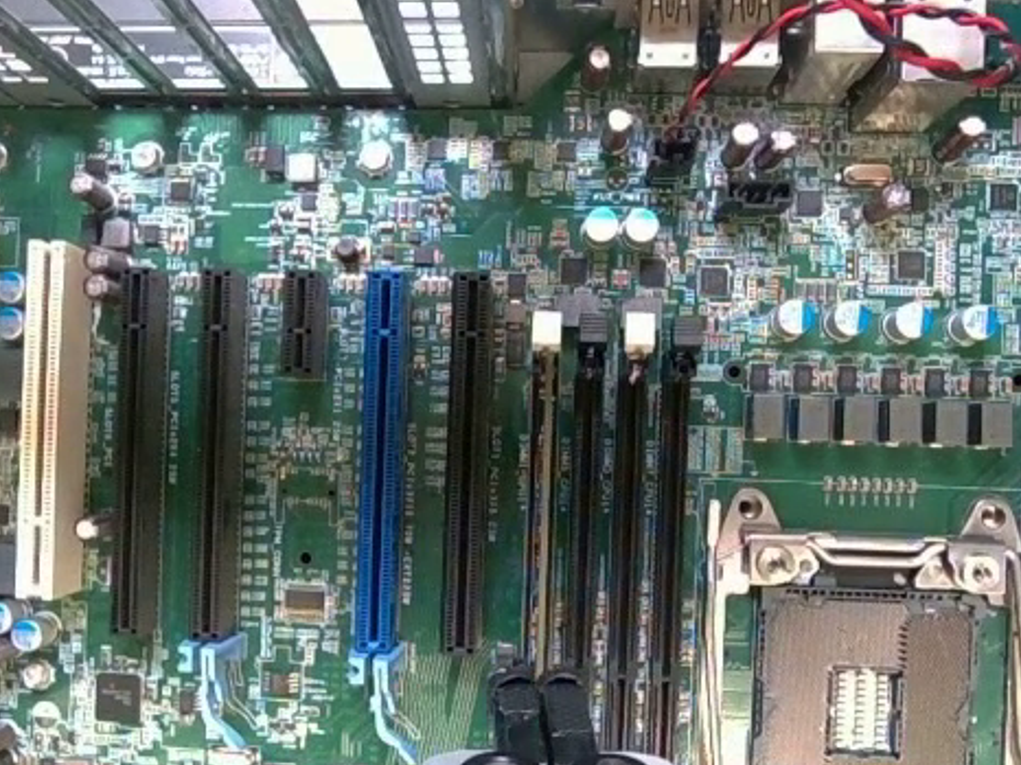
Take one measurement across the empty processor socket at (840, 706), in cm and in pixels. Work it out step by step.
Physical size ≈ 4.9 cm
Endpoints: (759, 702), (969, 714)
Apparent size = √((969 − 759)² + (714 − 702)²) = 210 px
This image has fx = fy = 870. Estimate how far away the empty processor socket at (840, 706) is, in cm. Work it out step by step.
Distance from the camera = focal length × physical size / apparent size = 870 × 4.9 / 210 = 20.3 cm
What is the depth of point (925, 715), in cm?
20.1
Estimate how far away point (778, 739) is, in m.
0.203
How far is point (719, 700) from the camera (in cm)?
20.2
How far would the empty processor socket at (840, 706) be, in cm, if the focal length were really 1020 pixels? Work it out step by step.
Distance from the camera = focal length × physical size / apparent size = 1020 × 4.9 / 210 = 23.8 cm
